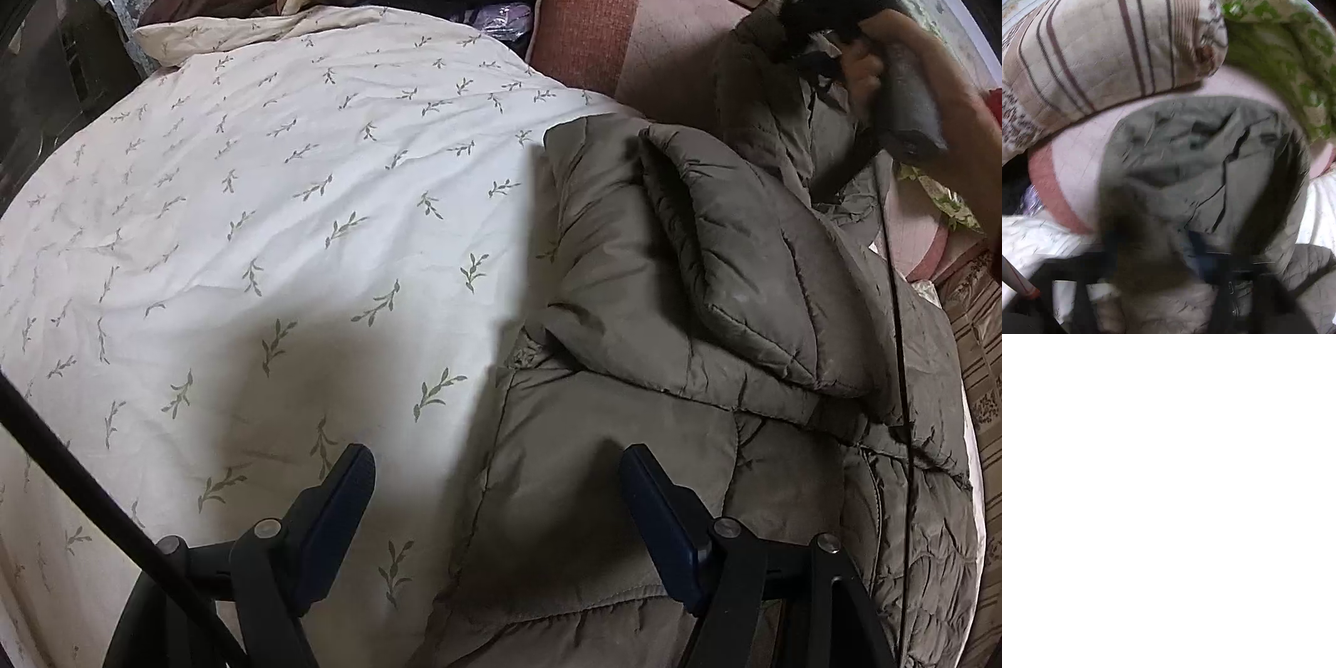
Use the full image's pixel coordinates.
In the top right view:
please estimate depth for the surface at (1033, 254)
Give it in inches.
7.6in from the camera.
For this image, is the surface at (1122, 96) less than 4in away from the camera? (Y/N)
N.
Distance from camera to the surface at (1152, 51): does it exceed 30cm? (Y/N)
N.
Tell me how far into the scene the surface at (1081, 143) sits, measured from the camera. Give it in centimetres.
Maybe 18.4cm.
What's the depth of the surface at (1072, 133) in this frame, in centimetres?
I'd say 18.2cm.
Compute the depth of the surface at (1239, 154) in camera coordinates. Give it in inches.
6.7in or so.
